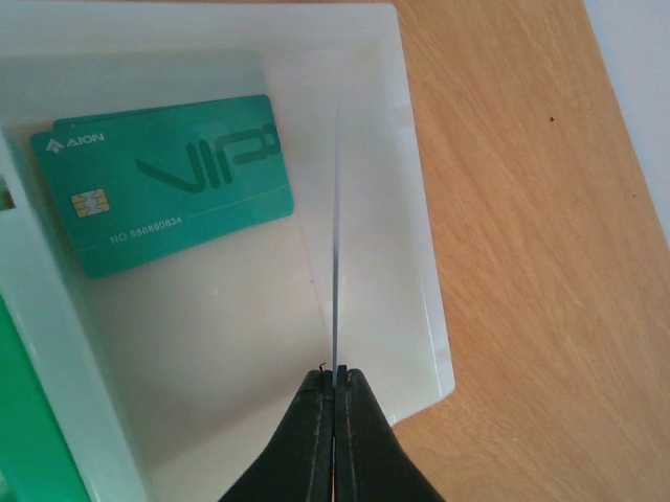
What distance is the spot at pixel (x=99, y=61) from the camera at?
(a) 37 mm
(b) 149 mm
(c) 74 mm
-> b
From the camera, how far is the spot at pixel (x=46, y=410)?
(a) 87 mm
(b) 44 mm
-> a
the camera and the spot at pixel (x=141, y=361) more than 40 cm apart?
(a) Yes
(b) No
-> b
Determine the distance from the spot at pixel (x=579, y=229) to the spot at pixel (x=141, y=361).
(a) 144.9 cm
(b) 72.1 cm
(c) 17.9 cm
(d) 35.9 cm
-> d
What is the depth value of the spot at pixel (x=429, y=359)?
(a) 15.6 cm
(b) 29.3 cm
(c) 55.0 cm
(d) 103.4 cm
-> a
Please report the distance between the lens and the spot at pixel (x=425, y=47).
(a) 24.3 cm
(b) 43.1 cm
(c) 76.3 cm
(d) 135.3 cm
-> a
